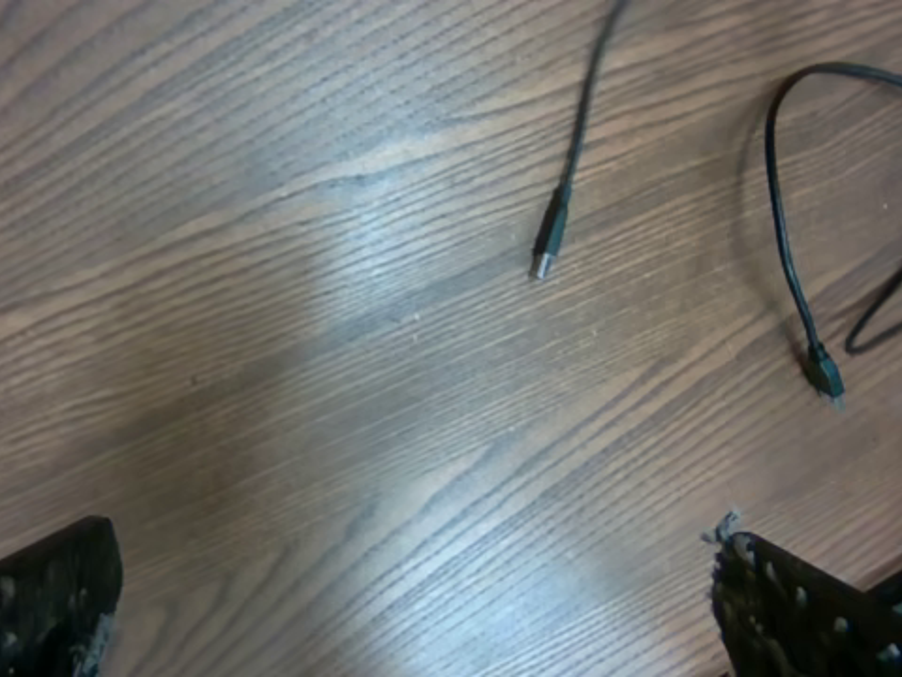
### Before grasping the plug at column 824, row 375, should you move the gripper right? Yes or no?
yes

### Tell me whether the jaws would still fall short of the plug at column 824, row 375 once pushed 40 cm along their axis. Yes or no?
no

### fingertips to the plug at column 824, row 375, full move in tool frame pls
23.3 cm to the right; 10.3 cm down; 23.9 cm forward

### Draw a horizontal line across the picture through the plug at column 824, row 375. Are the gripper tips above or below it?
below

